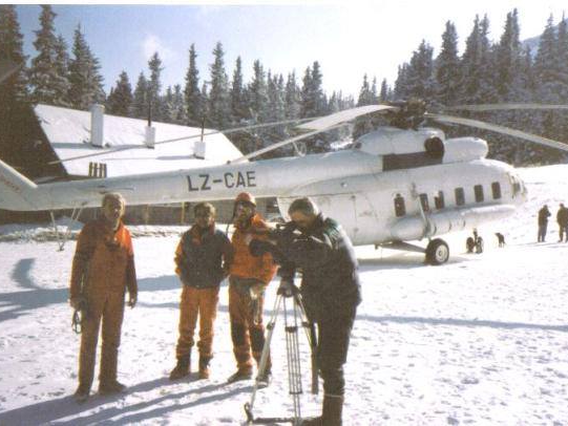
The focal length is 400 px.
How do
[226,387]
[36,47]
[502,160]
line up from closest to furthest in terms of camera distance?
[226,387]
[36,47]
[502,160]

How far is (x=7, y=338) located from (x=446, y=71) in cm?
4766

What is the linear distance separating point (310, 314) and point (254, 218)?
146cm

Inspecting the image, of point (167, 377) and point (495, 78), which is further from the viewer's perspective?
point (495, 78)

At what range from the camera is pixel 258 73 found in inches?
1925

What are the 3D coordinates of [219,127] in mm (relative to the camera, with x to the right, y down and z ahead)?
(-7040, -9412, 44497)

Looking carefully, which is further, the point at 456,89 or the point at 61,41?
the point at 456,89

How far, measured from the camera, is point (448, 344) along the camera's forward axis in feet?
17.3

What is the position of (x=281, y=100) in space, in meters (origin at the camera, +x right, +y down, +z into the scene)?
(-0.28, -15.56, 55.72)

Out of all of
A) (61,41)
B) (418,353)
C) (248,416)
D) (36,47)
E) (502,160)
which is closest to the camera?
(248,416)

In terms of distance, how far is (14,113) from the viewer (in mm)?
20946

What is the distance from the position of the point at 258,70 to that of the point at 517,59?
27950mm

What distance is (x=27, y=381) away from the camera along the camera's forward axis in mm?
4155

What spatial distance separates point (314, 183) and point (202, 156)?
681 inches

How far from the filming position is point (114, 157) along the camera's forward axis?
886 inches

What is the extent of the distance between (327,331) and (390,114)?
9607 millimetres

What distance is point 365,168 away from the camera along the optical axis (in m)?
11.7

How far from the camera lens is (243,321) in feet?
14.3

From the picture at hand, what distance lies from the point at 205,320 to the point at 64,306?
3.91 meters

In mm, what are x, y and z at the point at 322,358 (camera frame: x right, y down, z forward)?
(305, 1141, 3173)

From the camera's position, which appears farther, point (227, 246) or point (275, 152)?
point (275, 152)

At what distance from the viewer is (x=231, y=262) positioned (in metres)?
4.46

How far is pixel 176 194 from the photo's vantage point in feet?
30.2
